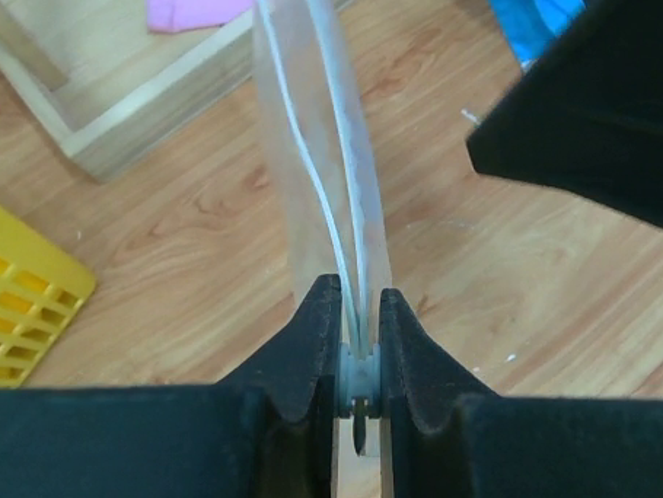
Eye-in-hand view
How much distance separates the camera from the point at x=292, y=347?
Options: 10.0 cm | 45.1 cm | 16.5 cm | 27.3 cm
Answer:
10.0 cm
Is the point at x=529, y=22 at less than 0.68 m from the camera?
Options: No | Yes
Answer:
Yes
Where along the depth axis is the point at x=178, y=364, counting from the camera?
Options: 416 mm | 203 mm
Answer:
416 mm
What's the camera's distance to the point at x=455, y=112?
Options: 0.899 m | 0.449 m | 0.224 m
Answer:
0.449 m
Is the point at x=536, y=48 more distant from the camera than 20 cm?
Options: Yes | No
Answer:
Yes
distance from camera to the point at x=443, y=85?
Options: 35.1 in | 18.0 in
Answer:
18.0 in
